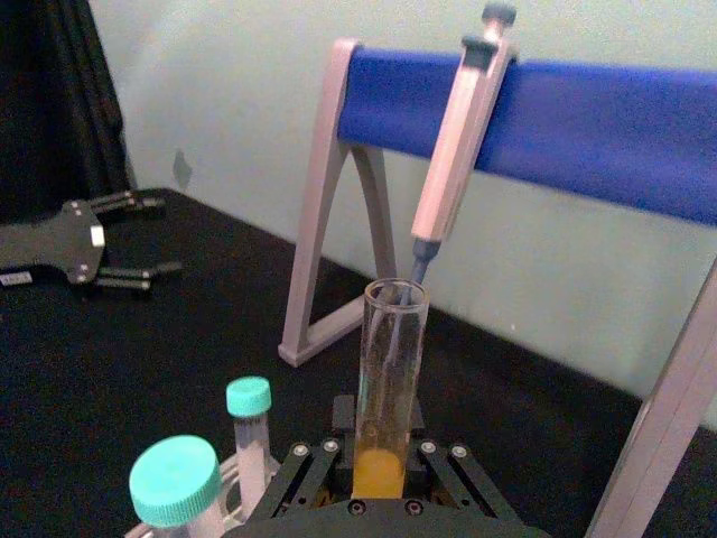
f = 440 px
From the camera, how far is pixel (487, 172)?
=> 10.9 in
From the camera, how far is pixel (211, 306)?
=> 19.5 in
From the camera, how far is pixel (615, 513)?
=> 9.9 in
From the camera, how far is pixel (283, 228)?
=> 25.8 in
From the camera, how far is pixel (514, 311)?
=> 17.6 in
From the camera, how far is pixel (65, 234)?
=> 13.2 in
Can you tell how far pixel (643, 364) is from the camera?
=> 15.0 in
